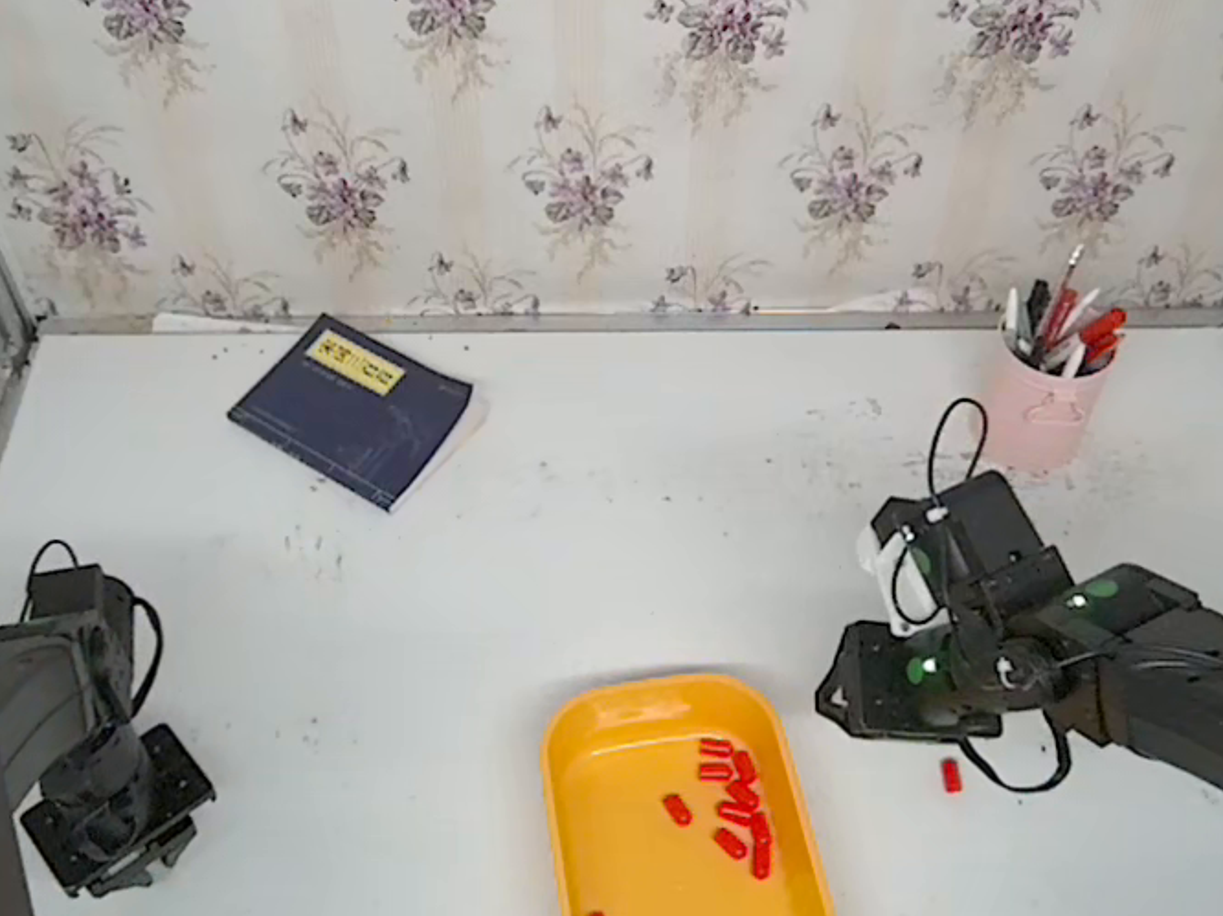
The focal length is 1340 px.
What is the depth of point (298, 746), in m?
0.966
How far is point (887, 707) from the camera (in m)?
0.785
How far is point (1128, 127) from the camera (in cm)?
113.1
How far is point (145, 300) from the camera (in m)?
1.243
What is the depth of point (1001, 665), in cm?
66.0
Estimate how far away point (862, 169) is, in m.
1.168
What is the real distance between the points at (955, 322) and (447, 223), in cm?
48.5
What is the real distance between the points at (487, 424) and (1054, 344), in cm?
47.5
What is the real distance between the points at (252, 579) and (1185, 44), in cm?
85.7
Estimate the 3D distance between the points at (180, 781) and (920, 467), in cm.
63.3
